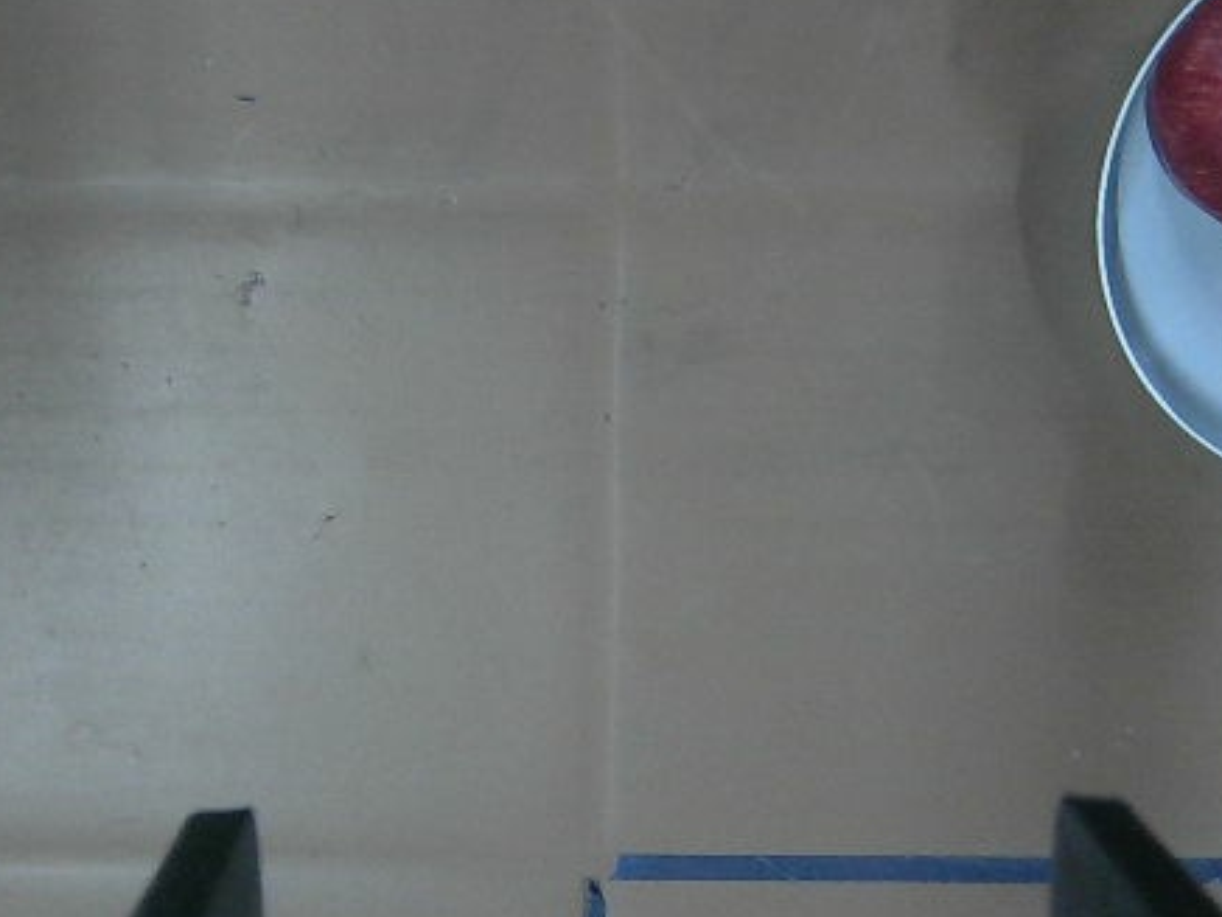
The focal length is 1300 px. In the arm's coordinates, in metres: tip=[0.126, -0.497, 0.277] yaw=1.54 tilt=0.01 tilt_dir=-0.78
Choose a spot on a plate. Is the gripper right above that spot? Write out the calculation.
Plate: pixel (1133, 295)
Spot straight below the gripper: (602, 451)
Error right in the image ≈ 0.167 m
Error up in the image ≈ 0.048 m
Image right, in the arm's axes = (cos(yaw), sin(yaw)) = (cos(1.54), sin(1.54)) = (0.031, 1.000)
Image up, in the arm's axes = (-sin(yaw), cos(yaw)) = (-1.000, 0.031)
Move = error right × image right + error up × image up = 0.167 × (0.031, 1.000) + 0.048 × (-1.000, 0.031) = (-0.043, 0.168) m
New position = tip + move = (0.126, -0.497) + (-0.043, 0.168) = (0.083, -0.329) m
Distance to move = √((-0.043)² + 0.168²) = 0.173 m
Lined up (within 0.02 m)? 0.173 ≥ 0.02, so no
